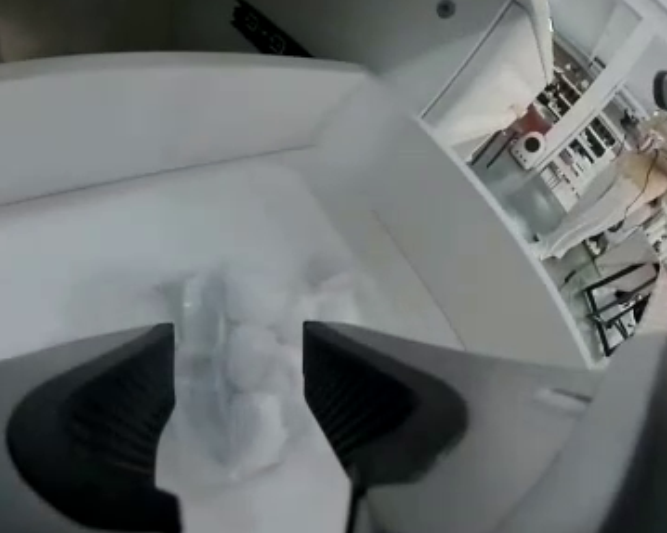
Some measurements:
Prompt: How far away does the point at 303,67 sit from the point where this was shot?
Response: 5.7 inches.

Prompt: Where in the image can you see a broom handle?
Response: I'd need a view that shows the broom handle, and this one doesn't.

